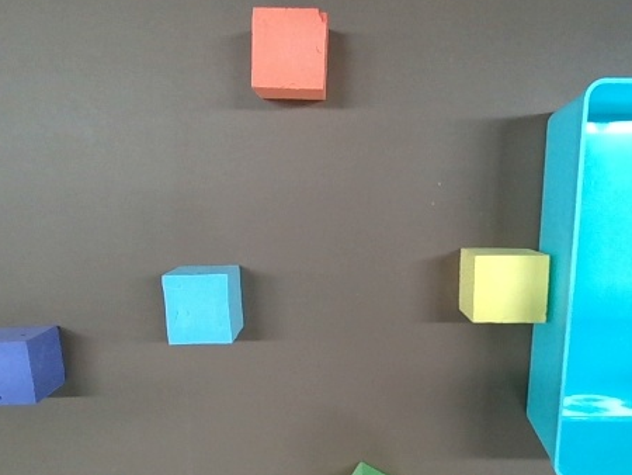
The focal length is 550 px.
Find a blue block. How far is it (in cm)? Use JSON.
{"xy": [16, 363], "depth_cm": 49.1}
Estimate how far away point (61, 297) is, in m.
0.54
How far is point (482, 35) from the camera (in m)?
0.48
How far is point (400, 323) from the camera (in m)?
0.54
